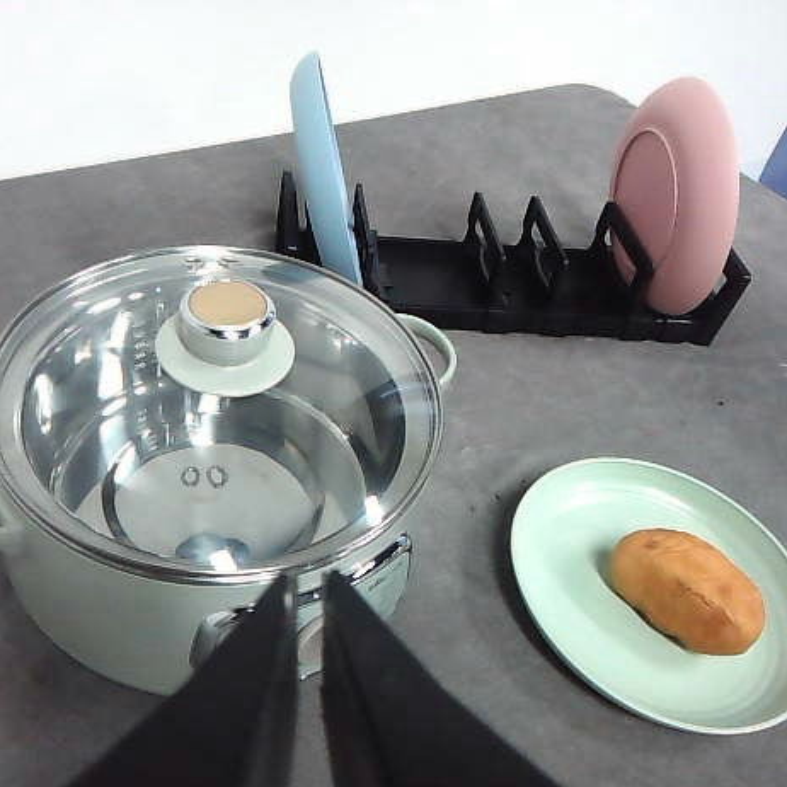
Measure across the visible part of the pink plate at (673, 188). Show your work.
Physical size ≈ 19.3 cm
Edge pixels: (674, 80), (674, 314)
Apparent size = 314 - 80 = 234 px
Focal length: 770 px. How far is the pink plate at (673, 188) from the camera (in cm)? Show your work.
Distance = focal length × physical size / apparent size = 770 × 19.3 / 234 = 63.5 cm
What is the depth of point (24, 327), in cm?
42.7
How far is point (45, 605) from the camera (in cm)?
39.2
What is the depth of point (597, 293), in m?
0.741
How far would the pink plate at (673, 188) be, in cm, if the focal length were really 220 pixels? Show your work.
Distance = focal length × physical size / apparent size = 220 × 19.3 / 234 = 18.1 cm
